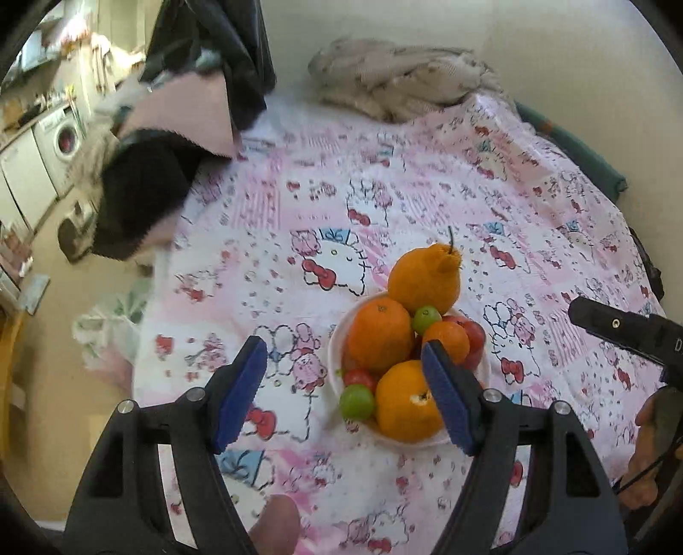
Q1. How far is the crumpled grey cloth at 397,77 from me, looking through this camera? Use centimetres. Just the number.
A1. 75.2

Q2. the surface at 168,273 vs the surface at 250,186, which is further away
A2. surface at 250,186

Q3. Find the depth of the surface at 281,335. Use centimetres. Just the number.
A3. 29.7

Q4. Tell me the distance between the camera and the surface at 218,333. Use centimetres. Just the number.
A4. 28.6

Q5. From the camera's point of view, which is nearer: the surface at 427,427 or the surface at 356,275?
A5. surface at 427,427

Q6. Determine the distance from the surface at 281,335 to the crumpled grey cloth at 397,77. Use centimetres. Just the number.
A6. 96.8

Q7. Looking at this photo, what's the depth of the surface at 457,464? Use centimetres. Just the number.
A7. 21.6

